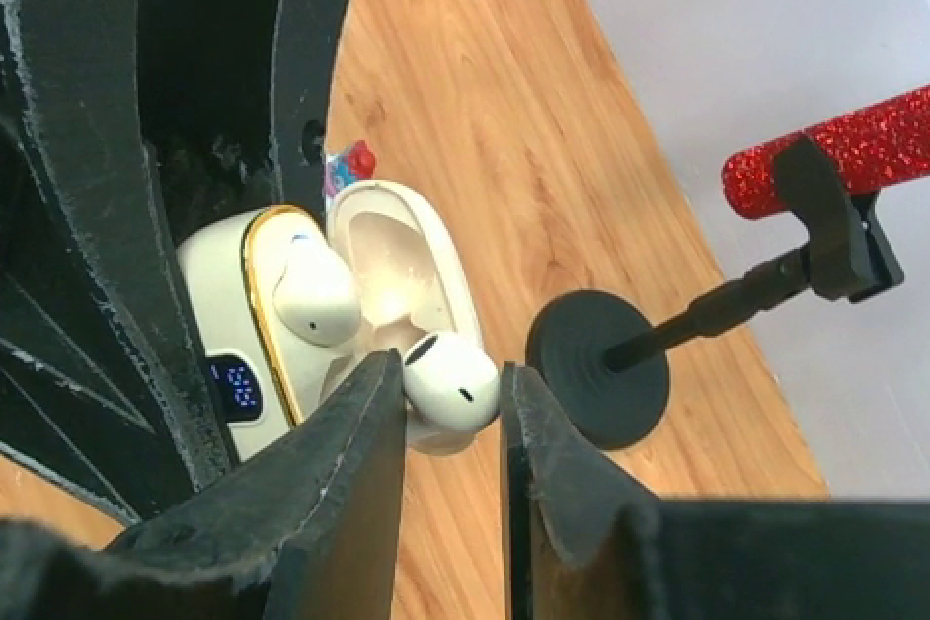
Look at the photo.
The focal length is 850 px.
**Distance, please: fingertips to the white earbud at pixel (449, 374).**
~1.1cm

